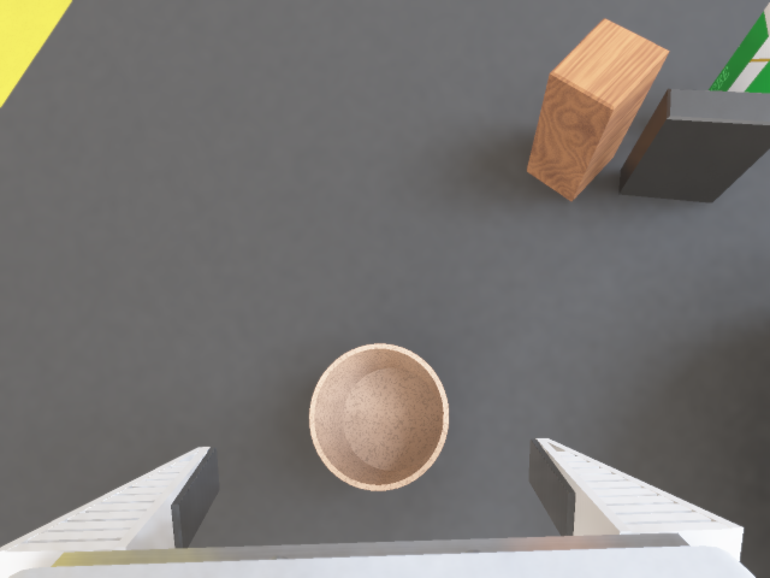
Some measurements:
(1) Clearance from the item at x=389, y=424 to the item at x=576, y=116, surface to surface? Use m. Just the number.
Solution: 0.102
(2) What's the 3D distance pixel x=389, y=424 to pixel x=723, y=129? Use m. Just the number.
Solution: 0.161
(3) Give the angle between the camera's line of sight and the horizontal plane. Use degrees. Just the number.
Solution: 70
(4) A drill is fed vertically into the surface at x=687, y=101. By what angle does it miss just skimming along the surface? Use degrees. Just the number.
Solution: 90
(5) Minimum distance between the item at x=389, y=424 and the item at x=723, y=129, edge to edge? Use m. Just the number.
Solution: 0.117
